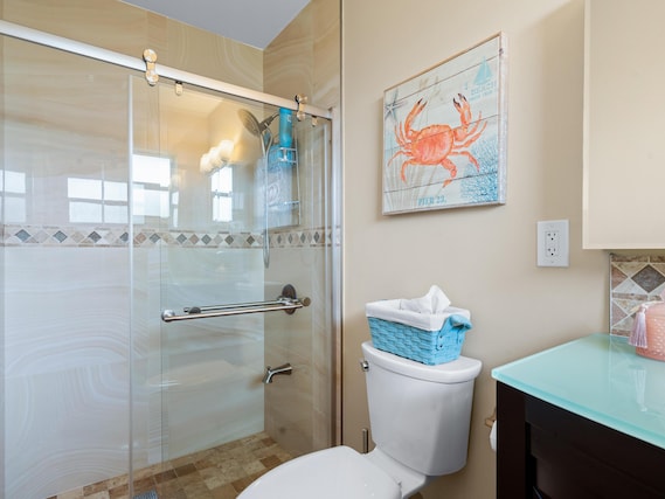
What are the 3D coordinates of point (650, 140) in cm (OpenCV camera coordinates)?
(67, -23, 70)

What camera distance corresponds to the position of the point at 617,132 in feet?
2.43

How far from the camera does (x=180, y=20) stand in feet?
6.52

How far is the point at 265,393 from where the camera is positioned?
1.86 meters

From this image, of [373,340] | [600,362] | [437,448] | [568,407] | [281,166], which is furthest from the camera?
[281,166]

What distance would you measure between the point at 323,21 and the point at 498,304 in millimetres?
1653

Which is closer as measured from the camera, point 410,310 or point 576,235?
point 576,235

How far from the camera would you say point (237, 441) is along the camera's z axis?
68.6 inches

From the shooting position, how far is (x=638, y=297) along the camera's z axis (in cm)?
74

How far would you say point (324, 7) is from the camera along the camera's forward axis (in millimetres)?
1759

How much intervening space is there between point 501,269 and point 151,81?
1395mm

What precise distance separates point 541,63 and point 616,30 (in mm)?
176

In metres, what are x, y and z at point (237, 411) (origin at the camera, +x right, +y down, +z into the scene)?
(-0.49, 0.85, 1.76)

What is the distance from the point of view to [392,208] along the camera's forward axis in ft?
4.32

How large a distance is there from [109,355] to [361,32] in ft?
6.64

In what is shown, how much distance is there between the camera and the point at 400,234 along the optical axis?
1.33m

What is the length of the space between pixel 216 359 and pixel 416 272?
3.48 feet

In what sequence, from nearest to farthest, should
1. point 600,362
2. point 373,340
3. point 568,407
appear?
point 568,407
point 600,362
point 373,340

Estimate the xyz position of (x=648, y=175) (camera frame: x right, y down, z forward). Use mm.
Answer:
(668, -156, 702)

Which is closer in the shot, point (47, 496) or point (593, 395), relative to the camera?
point (593, 395)

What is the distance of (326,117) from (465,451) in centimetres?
151

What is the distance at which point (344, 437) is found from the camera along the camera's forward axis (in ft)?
5.47
